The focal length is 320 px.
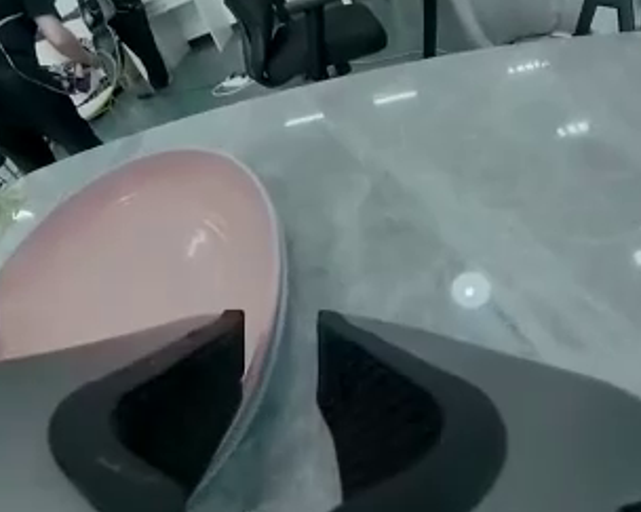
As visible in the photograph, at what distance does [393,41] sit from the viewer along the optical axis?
1.781m

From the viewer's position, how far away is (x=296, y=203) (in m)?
0.211

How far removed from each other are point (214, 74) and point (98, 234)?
2.632 meters

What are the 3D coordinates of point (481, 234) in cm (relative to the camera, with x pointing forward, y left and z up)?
(16.4, -8.5, 0.8)

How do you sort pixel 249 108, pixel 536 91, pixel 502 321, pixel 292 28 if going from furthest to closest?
pixel 292 28, pixel 249 108, pixel 536 91, pixel 502 321

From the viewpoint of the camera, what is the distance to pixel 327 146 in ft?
0.763

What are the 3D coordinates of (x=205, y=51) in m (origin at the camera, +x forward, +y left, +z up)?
(2.662, 1.172, 2.067)

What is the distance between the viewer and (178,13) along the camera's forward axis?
251.8cm

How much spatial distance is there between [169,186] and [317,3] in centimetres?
90.4

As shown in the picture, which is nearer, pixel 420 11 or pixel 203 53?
pixel 420 11

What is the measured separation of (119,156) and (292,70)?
90.4 centimetres

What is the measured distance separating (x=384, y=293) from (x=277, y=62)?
1119mm

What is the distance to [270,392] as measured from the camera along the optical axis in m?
0.153

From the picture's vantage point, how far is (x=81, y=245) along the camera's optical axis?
0.184m

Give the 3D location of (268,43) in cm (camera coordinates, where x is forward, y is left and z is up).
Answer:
(97.8, 17.7, 77.3)

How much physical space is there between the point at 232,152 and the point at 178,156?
0.089m

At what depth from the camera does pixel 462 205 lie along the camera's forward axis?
6.93 inches

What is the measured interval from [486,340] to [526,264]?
43 millimetres

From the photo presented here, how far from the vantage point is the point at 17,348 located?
159mm

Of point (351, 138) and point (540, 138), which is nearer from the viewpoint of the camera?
point (540, 138)

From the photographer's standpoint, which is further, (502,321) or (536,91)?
(536,91)

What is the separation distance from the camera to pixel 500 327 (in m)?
0.140

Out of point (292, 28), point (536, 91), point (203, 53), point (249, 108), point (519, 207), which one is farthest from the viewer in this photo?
point (203, 53)
